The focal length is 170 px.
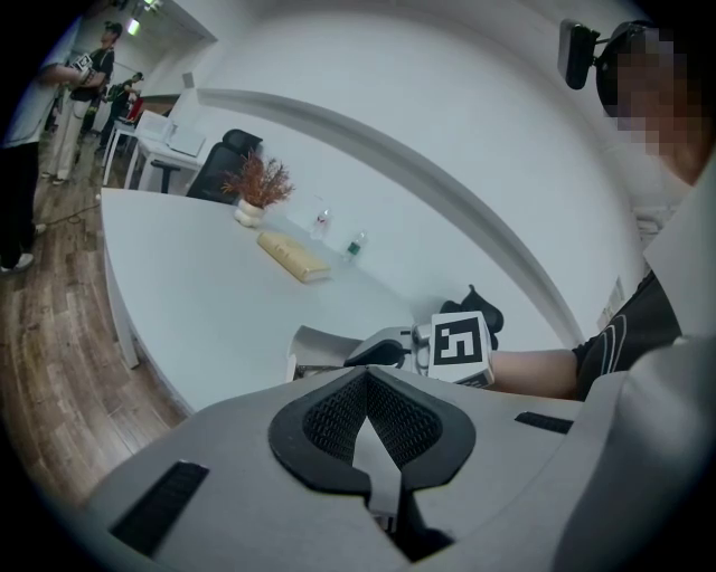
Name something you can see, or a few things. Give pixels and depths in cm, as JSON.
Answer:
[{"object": "case", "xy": [321, 346], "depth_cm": 24.6}]

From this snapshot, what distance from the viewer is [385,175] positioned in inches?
36.08

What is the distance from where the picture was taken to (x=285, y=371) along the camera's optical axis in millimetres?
209

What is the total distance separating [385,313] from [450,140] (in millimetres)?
978

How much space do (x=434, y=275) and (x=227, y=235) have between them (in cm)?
103.7

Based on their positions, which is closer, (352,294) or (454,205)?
(352,294)

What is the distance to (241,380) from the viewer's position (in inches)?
6.24

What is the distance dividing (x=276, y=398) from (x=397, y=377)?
0.067 metres

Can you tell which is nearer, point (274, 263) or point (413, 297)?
point (274, 263)

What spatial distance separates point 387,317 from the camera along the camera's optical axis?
0.613 metres

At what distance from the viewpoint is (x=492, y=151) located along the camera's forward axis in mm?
654

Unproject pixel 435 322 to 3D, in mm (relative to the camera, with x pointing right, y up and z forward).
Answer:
(90, -45, 192)

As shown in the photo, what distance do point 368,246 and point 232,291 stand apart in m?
0.845

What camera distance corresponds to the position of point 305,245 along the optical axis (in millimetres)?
790

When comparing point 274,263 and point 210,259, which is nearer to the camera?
point 210,259

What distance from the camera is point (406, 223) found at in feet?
3.159

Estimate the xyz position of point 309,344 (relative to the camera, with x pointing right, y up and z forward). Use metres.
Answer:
(-0.078, -0.090, 0.242)

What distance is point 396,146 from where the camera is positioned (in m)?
0.786
